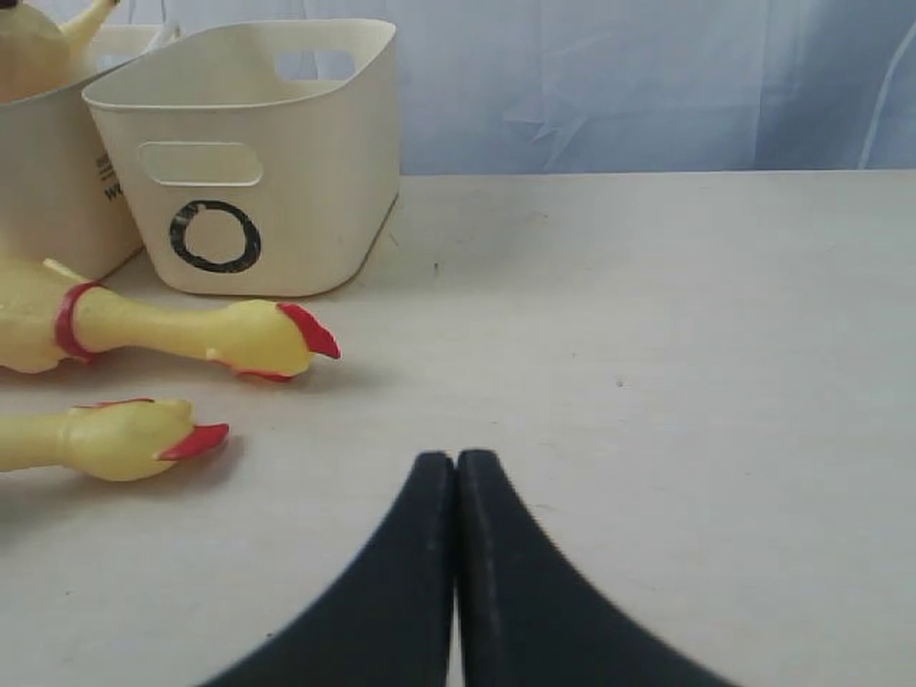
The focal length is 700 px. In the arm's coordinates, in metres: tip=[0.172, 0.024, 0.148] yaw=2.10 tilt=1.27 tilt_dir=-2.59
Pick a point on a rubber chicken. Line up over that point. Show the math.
Rubber chicken: at (122, 440)
Spot straight below the gripper: below the picture
Offset right in the picture: about -0.165 m
Offset up in the picture: about 0.159 m
Picture right, in the arm's axes = (cos(yaw), sin(yaw)) = (cos(2.10), sin(2.10)) = (-0.505, 0.863)
Picture up, in the arm's axes = (-sin(yaw), cos(yaw)) = (-0.863, -0.505)
Move = offset right * picture right + offset up * picture up = -0.165 * (-0.505, 0.863) + 0.159 * (-0.863, -0.505) = (-0.054, -0.223) m
New position = tip + move = (0.172, 0.024) + (-0.054, -0.223) = (0.118, -0.199) m
Length of the move = sqrt((-0.054)^2 + (-0.223)^2) = 0.229 m
Lined up before the move (within 0.02 m)? 0.229 >= 0.02, so no
